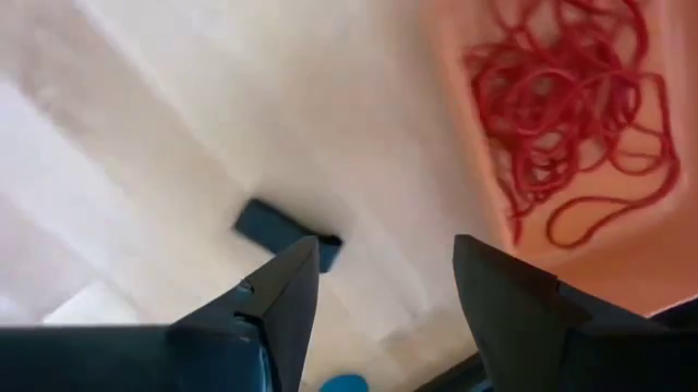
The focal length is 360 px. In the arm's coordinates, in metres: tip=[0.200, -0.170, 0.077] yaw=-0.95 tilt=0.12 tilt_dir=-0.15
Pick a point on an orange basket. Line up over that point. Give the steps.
Orange basket: at (634, 267)
Spot straight below the gripper: (354, 187)
Error right in the picture ≈ 0.146 m
Error up in the picture ≈ -0.039 m
Picture right, in the arm's axes = (cos(yaw), sin(yaw)) = (cos(-0.95), sin(-0.95)) = (0.582, -0.813)
Picture up, in the arm's axes = (-sin(yaw), cos(yaw)) = (0.813, 0.582)
Move = error right * picture right + error up * picture up = 0.146 * (0.582, -0.813) + (-0.039) * (0.813, 0.582) = (0.053, -0.141) m
Goal = tip + move = (0.200, -0.170) + (0.053, -0.141) = (0.253, -0.311) m
Length of the move = sqrt(0.053^2 + (-0.141)^2) = 0.151 m
Lined up already (within 0.02 m)? 0.151 >= 0.02, so no
